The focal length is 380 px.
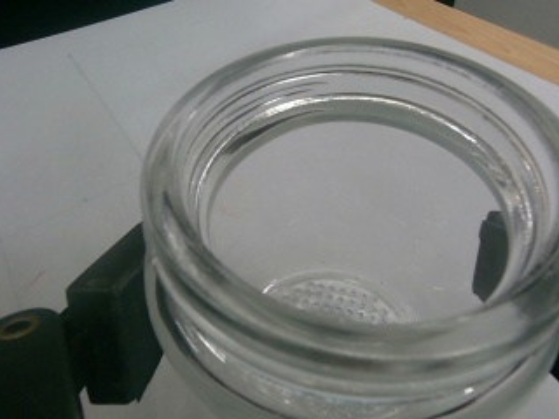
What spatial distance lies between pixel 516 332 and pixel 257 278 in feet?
0.49

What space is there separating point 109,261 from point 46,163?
0.24 m

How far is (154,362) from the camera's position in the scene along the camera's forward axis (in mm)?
79

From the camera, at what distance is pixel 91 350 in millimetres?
69

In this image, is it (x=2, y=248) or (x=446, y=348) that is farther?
(x=2, y=248)

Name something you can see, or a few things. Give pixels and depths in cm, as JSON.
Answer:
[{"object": "jar", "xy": [371, 231], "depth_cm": 21.6}, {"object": "mat", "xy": [39, 138], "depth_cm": 28.8}]

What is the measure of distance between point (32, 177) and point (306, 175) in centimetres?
18.3

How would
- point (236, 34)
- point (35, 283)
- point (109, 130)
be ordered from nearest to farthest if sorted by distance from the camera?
point (35, 283)
point (109, 130)
point (236, 34)

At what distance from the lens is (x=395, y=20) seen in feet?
1.24

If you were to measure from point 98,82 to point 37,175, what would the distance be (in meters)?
0.11

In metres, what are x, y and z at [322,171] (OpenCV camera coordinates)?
(0.028, -0.024, 0.246)

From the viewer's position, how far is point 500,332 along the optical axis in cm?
6.2

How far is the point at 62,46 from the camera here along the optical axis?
37.5 cm

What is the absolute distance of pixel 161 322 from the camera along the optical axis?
0.08m

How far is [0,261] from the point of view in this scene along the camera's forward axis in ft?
0.72

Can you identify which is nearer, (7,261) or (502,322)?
(502,322)

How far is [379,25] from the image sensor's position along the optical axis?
372 mm

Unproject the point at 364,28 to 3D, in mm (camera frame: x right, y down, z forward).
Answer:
(84, -179, 370)
